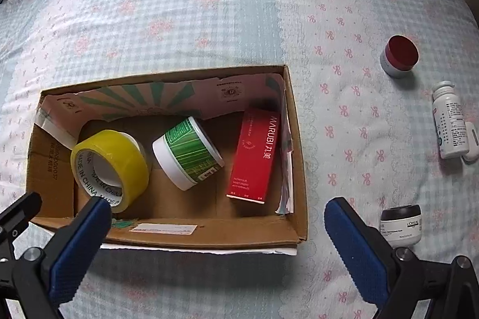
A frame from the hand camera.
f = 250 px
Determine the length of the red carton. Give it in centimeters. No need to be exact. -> 10
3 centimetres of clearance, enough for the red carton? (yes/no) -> No.
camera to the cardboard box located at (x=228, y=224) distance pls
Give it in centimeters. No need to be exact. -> 25
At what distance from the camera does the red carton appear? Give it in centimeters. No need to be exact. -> 28
